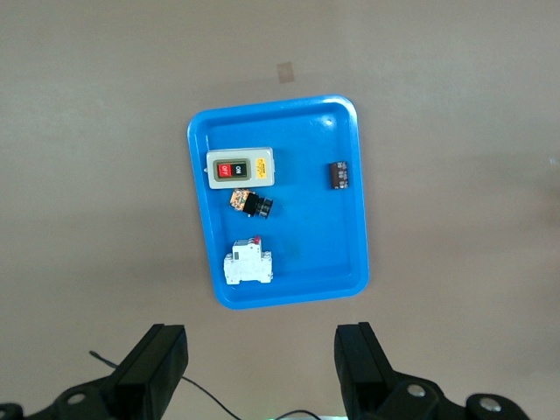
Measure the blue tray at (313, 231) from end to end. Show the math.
True size ≈ 32.8 cm
Edge pixels: (269, 102), (293, 302)
Size in pixels = sqrt((293 - 269)^2 + (302 - 102)^2) = 201 px
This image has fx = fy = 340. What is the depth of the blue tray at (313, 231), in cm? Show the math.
Depth = focal length * true size / size in pixels = 340 * 32.8 / 201 = 55.5 cm
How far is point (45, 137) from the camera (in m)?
0.546
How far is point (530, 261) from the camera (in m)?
0.604
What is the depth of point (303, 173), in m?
0.564
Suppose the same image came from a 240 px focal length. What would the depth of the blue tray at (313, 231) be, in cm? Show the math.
Depth = focal length * true size / size in pixels = 240 * 32.8 / 201 = 39.2 cm
